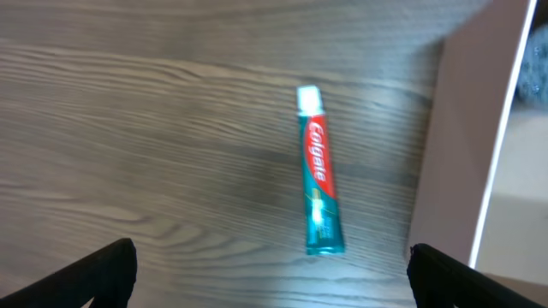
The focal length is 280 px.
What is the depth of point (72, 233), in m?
0.322
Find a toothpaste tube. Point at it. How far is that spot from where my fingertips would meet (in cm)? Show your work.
Where the fingertips would meet: pixel (272, 253), depth ≈ 9.5 cm
Toothpaste tube: pixel (324, 230), depth ≈ 23.3 cm
Ahead = object depth − fingertip depth = 23.3 − 9.5 = 13.8 cm
Right of the fingertips ≈ 4.2 cm
Down from the fingertips ≈ 3.0 cm
Distance = √(ahead² + right² + down²) = √(13.8² + 4.2² + 3.0²) = 14.7 cm
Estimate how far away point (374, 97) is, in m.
0.226
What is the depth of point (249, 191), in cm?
26.2
